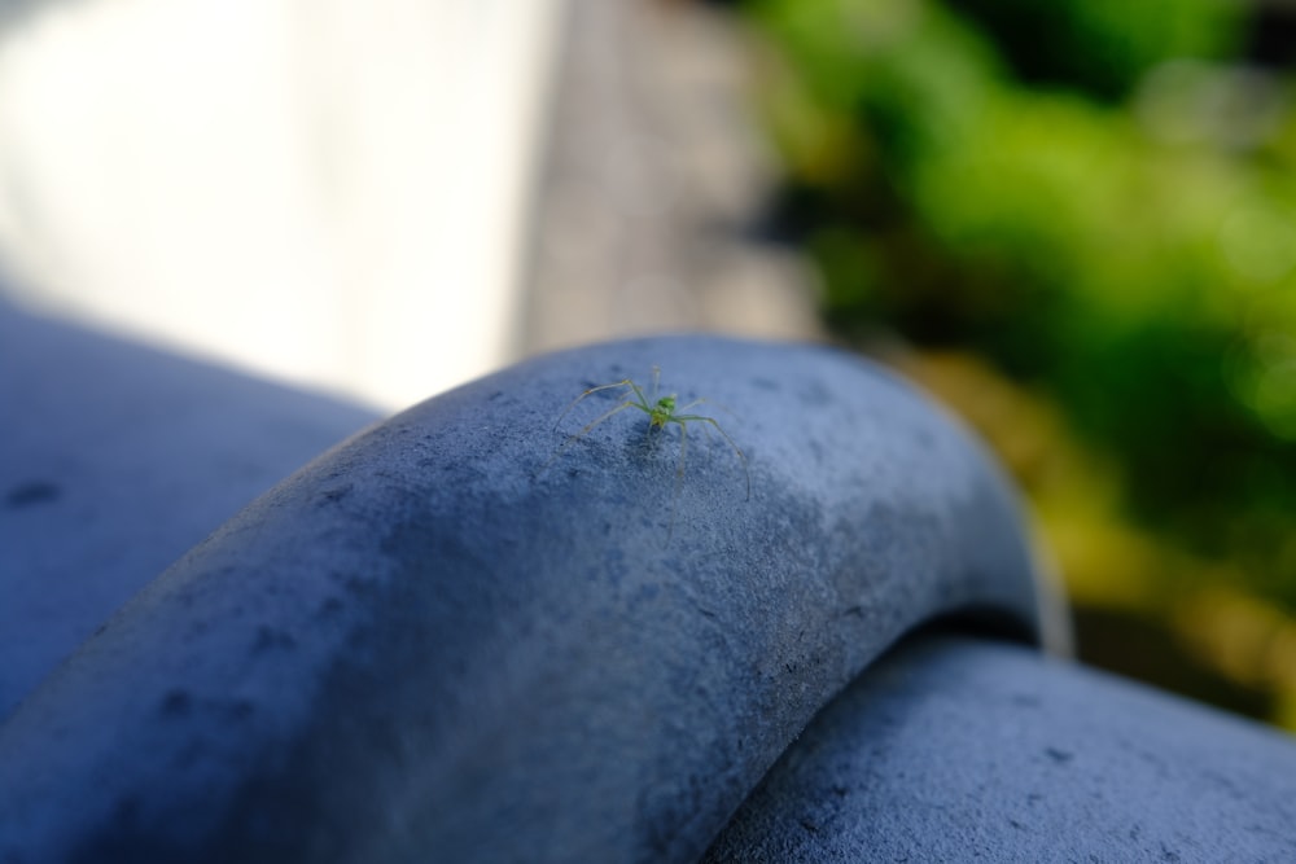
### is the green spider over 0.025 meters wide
No

